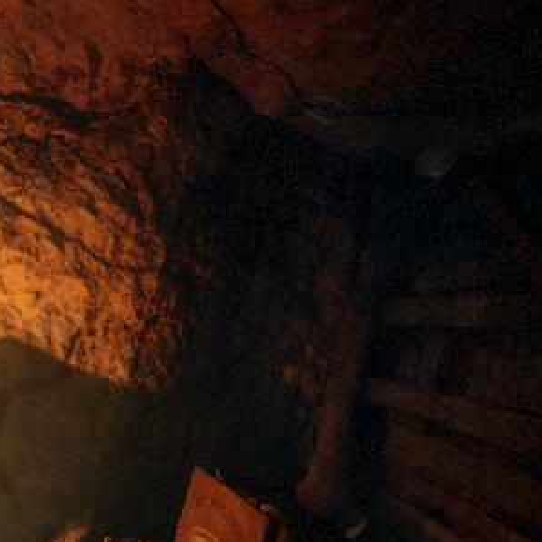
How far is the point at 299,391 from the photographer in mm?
5965

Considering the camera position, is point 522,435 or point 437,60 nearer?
point 522,435

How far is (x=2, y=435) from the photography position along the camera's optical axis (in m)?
5.16

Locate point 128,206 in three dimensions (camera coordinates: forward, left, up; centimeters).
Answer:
(534, 134, 62)

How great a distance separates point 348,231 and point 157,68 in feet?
8.65

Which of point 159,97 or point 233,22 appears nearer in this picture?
point 233,22

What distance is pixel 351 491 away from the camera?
5.95 metres

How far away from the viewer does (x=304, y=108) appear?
5309 millimetres

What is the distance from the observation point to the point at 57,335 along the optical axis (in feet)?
17.4

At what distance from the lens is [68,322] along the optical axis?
5.31 meters

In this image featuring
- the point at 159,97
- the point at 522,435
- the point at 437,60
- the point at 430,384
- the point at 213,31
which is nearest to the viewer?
the point at 522,435

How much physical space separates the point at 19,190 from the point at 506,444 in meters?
4.34

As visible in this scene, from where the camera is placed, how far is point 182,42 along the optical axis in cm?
476

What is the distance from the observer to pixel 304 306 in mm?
6116

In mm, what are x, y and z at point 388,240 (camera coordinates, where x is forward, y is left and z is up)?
(5860, -1138, 329)

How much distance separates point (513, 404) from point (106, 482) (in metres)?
3.25

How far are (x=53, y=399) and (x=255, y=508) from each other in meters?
2.14

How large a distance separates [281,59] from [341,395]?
3.09 meters

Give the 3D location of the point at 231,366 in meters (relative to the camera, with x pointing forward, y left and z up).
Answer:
(5.88, 0.40, -0.89)

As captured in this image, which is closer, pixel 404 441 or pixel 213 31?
pixel 213 31

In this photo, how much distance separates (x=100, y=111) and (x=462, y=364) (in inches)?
154

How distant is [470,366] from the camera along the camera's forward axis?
190 inches

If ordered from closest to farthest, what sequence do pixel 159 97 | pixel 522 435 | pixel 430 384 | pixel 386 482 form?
pixel 522 435 < pixel 430 384 < pixel 159 97 < pixel 386 482
